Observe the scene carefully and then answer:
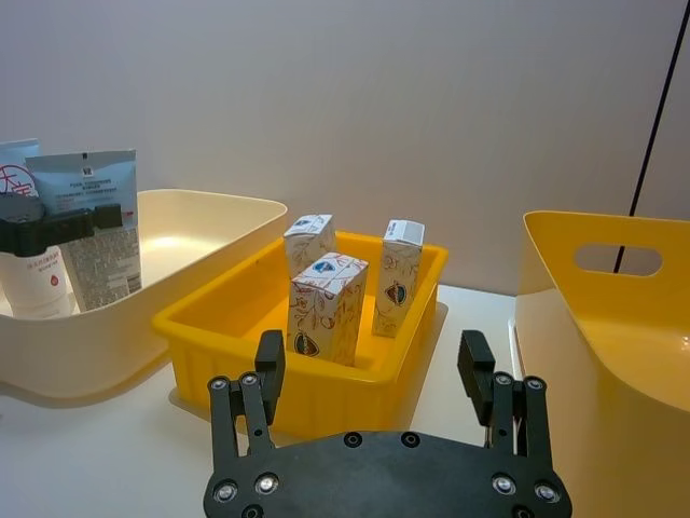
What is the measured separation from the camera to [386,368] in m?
0.254

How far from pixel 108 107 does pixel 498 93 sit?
553 mm

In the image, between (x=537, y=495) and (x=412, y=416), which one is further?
(x=412, y=416)

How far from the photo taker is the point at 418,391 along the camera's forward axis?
0.350 metres

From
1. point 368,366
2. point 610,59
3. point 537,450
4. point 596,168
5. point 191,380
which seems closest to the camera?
point 537,450

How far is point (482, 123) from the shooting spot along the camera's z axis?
0.454 meters

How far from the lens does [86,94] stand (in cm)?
63.5

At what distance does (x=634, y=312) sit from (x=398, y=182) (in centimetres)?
28.6

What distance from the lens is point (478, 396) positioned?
0.496ft

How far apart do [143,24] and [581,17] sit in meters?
0.523

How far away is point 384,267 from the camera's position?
0.381 m

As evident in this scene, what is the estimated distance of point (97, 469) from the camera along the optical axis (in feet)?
0.879

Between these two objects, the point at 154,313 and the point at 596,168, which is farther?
the point at 596,168

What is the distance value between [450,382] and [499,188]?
230 millimetres

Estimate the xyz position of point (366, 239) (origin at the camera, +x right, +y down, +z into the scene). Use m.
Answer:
(0.021, -0.022, 0.475)

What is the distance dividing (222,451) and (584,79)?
1.485 ft

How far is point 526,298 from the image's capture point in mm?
373

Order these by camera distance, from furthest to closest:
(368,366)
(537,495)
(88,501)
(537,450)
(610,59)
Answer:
(610,59) → (368,366) → (88,501) → (537,450) → (537,495)

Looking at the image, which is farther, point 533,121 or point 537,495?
point 533,121

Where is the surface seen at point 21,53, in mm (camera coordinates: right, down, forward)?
(-508, -321, 655)

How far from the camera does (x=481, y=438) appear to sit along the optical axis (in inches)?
11.95

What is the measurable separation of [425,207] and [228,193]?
0.284 m

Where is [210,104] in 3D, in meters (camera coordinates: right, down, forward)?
(-0.182, -0.207, 0.564)
